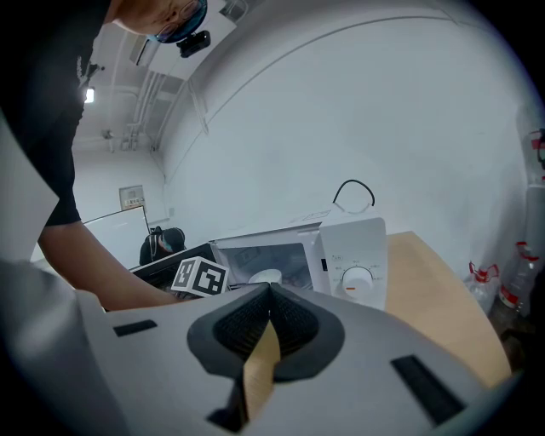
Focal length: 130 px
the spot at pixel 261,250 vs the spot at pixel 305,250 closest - The spot at pixel 305,250.
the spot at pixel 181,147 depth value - 139 cm.
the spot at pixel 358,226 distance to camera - 13 cm.
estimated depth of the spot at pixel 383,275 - 12 cm.
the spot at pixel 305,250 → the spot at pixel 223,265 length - 28 cm.
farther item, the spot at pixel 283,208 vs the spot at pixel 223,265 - The spot at pixel 283,208.
